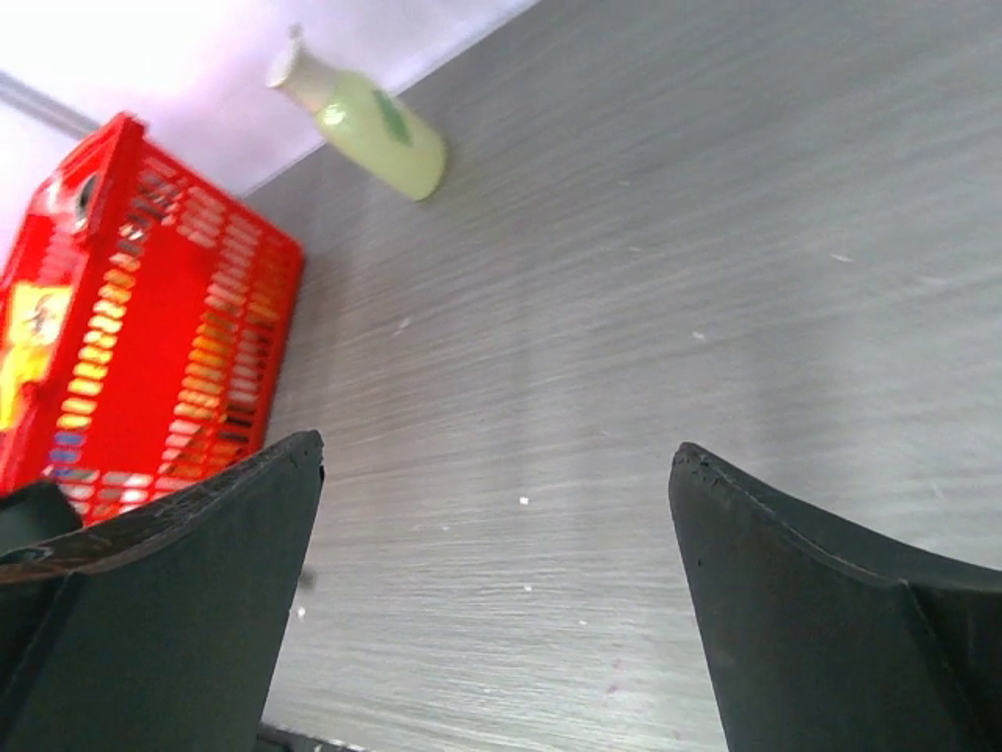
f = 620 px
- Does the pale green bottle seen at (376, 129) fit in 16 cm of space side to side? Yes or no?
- Yes.
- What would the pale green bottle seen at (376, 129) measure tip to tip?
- 18.5 cm.
